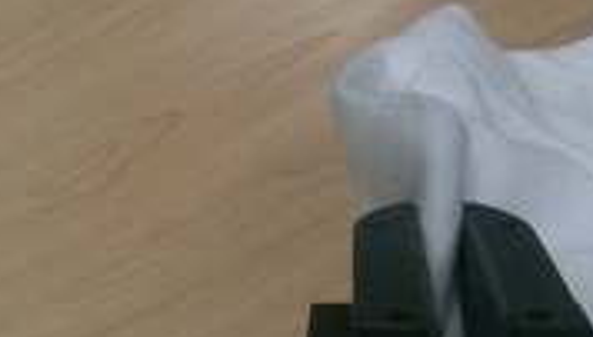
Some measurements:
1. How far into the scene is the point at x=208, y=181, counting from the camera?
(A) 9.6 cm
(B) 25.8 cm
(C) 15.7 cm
(B)
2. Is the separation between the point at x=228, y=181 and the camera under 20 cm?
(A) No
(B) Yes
(A)
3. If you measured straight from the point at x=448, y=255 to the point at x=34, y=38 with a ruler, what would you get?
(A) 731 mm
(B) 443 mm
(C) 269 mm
(C)
